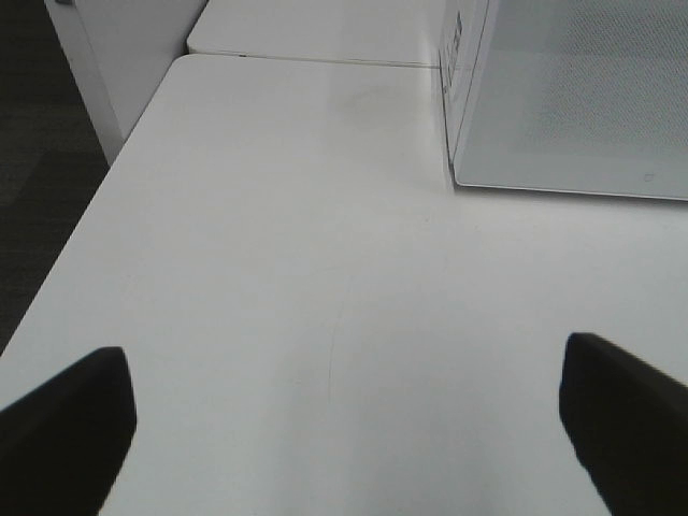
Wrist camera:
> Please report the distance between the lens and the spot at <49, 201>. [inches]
~64.8 inches
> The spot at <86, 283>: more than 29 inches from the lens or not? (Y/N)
N
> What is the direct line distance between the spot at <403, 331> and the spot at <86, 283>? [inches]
~10.5 inches
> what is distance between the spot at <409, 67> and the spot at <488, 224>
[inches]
~11.3 inches
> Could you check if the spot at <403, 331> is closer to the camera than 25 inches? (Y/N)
Y
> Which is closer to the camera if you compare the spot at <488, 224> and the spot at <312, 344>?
The spot at <312, 344>
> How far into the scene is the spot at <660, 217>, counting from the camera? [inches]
~20.3 inches
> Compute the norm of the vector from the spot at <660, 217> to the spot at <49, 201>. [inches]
~65.1 inches
